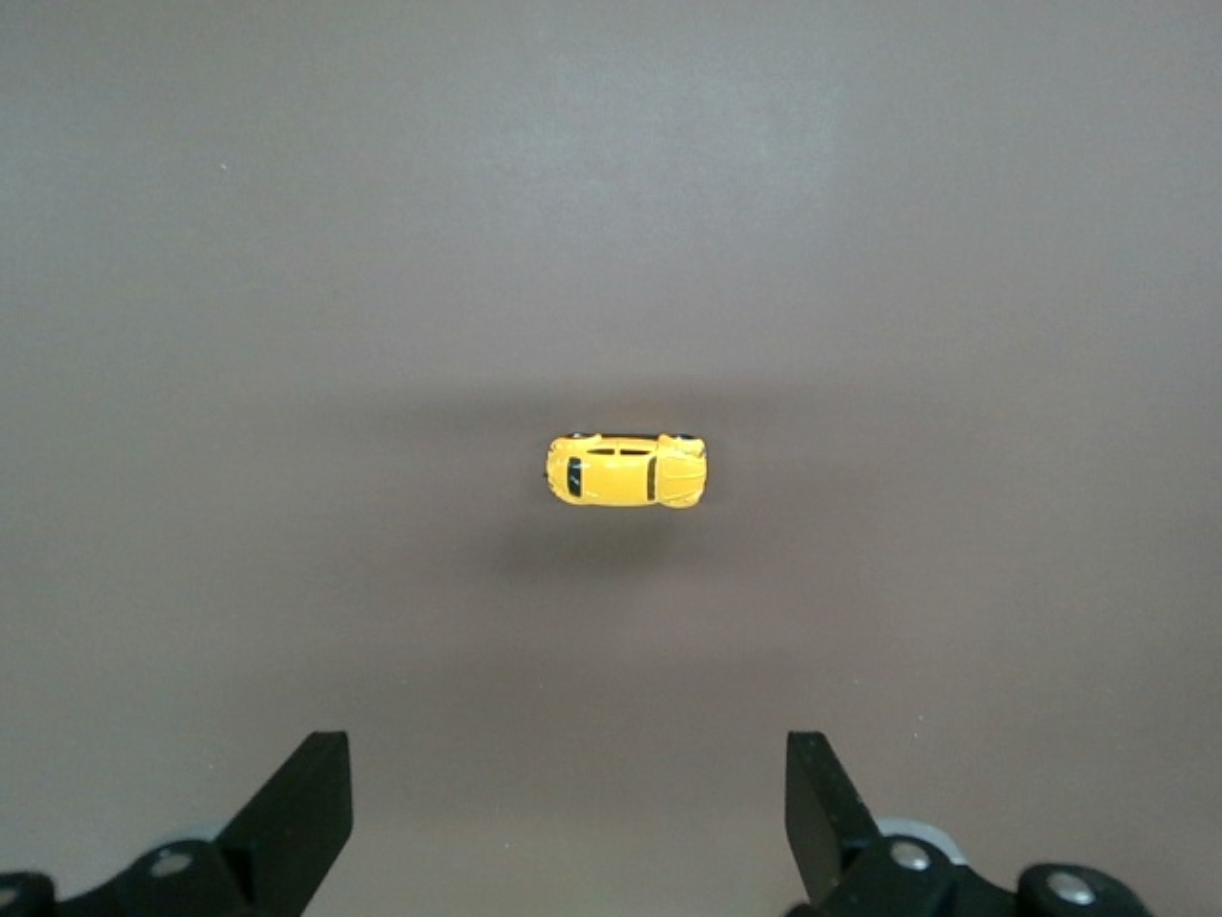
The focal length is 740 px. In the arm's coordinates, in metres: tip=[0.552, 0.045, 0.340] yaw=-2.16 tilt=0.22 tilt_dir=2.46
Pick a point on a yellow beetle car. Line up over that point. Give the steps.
Yellow beetle car: at (596, 469)
Where the gripper would land: (611, 404)
Offset right in the picture ≈ -0.009 m
Offset up in the picture ≈ -0.033 m
Picture right, in the arm's axes = (cos(yaw), sin(yaw)) = (cos(-2.16), sin(-2.16)) = (-0.556, -0.831)
Picture up, in the arm's axes = (-sin(yaw), cos(yaw)) = (0.831, -0.556)
Move = offset right · picture right + offset up · picture up = -0.009 · (-0.556, -0.831) + (-0.033) · (0.831, -0.556) = (-0.022, 0.026) m
New position = tip + move = (0.552, 0.045) + (-0.022, 0.026) = (0.530, 0.071) m
Distance to move = √((-0.022)² + 0.026²) = 0.034 m
Already lined up (within 0.02 m)? 0.034 ≥ 0.02, so no
